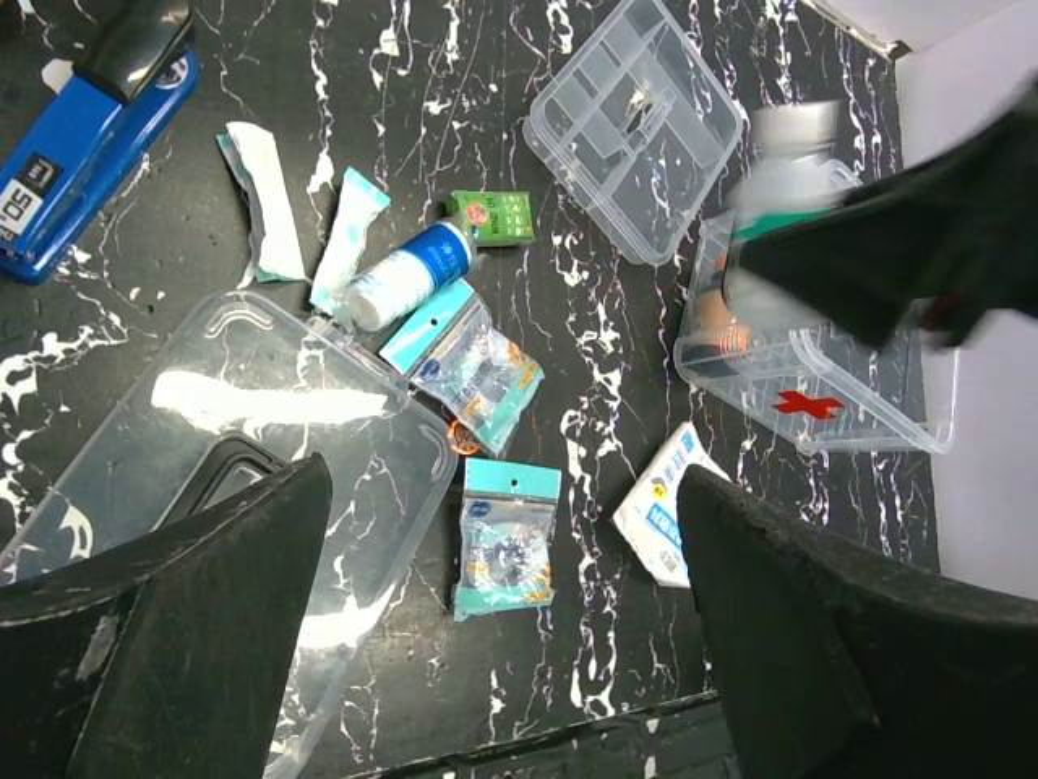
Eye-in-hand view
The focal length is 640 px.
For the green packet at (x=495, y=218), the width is 35 millimetres.
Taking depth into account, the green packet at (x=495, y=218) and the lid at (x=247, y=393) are 190 millimetres apart.
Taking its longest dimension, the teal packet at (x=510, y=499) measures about 91 millimetres.
